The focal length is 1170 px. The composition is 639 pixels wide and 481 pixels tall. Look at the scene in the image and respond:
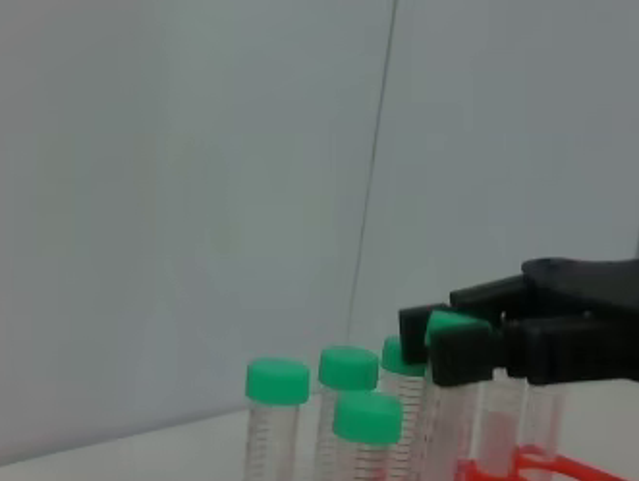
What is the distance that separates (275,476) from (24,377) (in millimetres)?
235

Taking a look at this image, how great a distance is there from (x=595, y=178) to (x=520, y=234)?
0.104 m

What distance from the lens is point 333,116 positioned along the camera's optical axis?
27.92 inches

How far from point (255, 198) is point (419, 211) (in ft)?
0.516

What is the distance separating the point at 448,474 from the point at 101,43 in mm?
286

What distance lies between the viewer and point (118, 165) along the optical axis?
59.5 centimetres

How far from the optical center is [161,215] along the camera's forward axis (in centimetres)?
62.3

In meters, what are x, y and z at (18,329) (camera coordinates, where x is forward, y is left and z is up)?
(0.570, 0.148, -0.044)

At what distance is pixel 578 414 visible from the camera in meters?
0.787

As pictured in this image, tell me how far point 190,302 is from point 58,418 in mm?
100

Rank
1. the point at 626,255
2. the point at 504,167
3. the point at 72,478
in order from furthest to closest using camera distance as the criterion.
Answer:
the point at 626,255
the point at 504,167
the point at 72,478

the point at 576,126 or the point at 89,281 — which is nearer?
the point at 89,281

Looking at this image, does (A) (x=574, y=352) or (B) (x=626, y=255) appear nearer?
(A) (x=574, y=352)

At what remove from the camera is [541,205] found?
901 millimetres

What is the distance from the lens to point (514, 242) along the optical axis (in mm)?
885

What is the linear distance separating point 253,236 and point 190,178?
0.213 feet

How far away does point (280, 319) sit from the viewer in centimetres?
71.3

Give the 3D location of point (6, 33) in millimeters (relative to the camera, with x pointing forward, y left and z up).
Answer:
(530, 143, 95)

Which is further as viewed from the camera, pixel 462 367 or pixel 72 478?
pixel 72 478

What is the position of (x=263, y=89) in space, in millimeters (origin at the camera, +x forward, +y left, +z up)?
(660, 31, 85)

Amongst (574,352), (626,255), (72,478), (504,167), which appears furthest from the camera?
(626,255)

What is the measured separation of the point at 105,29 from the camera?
0.571 metres

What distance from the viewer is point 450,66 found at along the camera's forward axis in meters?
0.783
